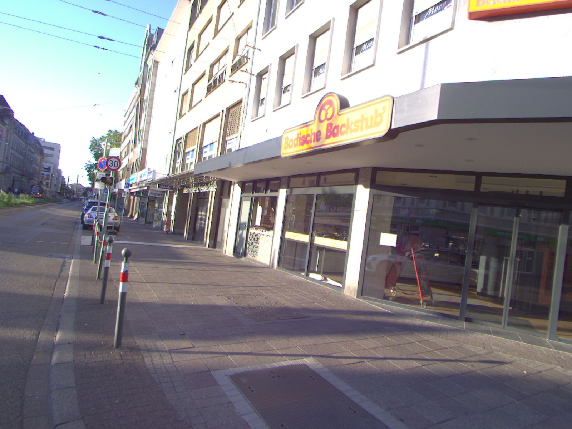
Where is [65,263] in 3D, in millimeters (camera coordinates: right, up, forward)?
(-5104, -1090, 8178)

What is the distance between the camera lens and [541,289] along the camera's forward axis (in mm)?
8125

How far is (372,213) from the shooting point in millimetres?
7276

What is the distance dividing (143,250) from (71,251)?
2311 millimetres

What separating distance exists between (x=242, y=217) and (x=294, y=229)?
10.9ft

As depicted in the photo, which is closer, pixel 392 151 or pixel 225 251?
pixel 392 151

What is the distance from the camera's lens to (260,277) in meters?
8.42

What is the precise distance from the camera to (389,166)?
7.16 meters

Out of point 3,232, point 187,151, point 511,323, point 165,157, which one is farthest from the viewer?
point 165,157

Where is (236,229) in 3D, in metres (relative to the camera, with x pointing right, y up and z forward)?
(-1.88, -0.54, 13.34)

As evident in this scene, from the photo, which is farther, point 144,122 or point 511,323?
point 144,122

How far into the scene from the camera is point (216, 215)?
16230 millimetres

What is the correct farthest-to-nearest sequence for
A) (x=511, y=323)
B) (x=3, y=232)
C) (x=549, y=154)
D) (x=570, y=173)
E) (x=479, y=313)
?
1. (x=3, y=232)
2. (x=479, y=313)
3. (x=511, y=323)
4. (x=570, y=173)
5. (x=549, y=154)

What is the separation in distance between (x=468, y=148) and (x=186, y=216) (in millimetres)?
16843

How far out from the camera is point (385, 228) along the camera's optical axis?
7.59 m

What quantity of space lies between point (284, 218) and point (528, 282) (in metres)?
6.31

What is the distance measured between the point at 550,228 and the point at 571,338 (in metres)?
13.0

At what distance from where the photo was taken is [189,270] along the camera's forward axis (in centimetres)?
861

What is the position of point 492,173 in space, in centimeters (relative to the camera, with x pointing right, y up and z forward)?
(374, 70, 636)

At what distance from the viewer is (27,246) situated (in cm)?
973

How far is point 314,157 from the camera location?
7407mm

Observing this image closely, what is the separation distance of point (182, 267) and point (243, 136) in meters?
6.51

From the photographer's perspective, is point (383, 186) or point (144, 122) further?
point (144, 122)
